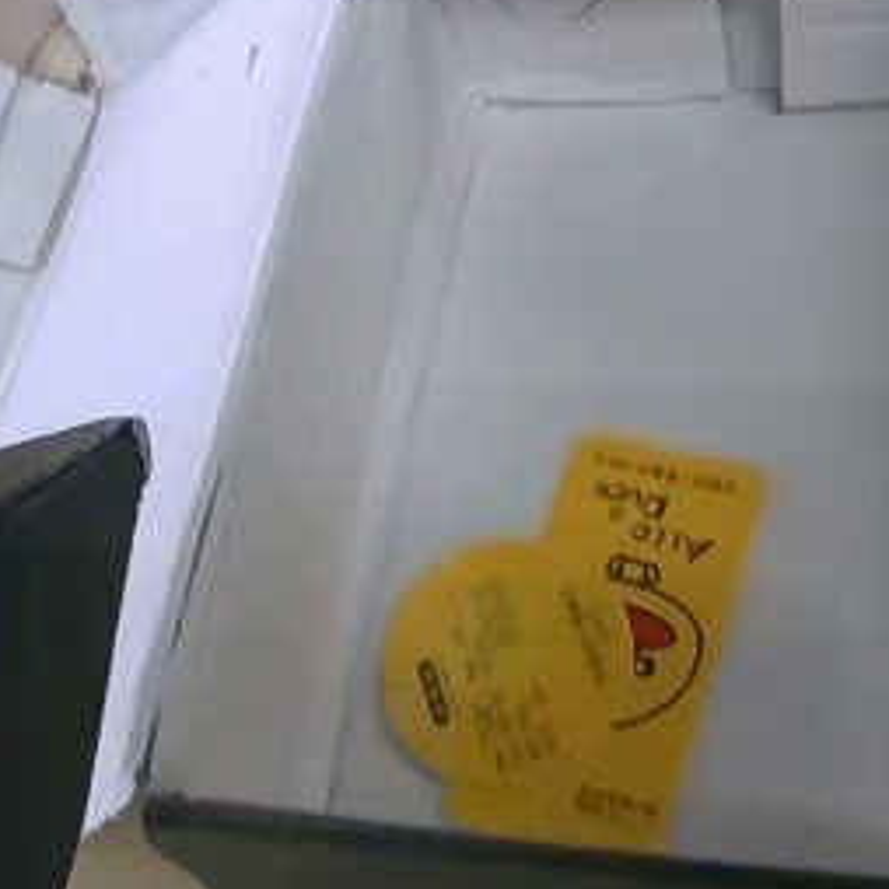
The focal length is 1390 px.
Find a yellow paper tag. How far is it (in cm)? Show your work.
Location: (509, 656)
Edge pixels: (382, 681), (626, 651)
Span in pixels = √((626 − 382)² + (681 − 651)²) = 246 px
Physical span ≈ 4.3 cm
Distance = focal length × physical span ÷ span in pixels = 1390 × 4.3 ÷ 246 = 24.3 cm
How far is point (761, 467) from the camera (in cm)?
24.3
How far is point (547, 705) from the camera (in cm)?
23.7
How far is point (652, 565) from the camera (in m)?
0.243
